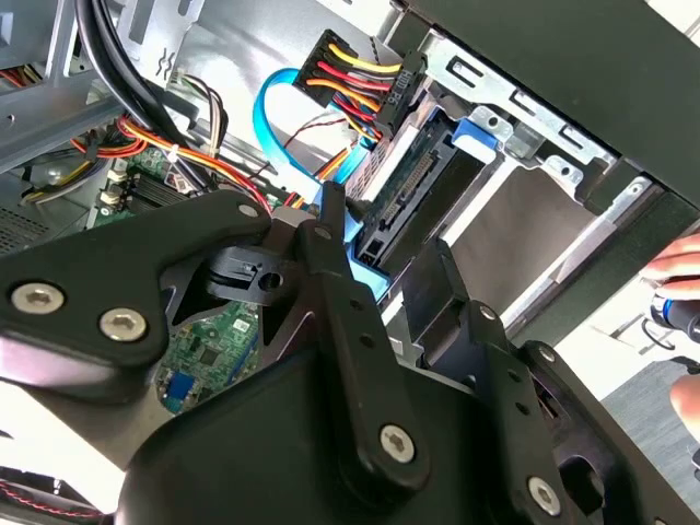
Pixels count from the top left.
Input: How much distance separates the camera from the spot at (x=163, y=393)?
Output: 426 mm
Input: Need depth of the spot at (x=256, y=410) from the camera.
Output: 67 mm
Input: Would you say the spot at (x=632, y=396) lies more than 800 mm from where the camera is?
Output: yes
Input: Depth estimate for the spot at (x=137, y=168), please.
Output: 320 mm
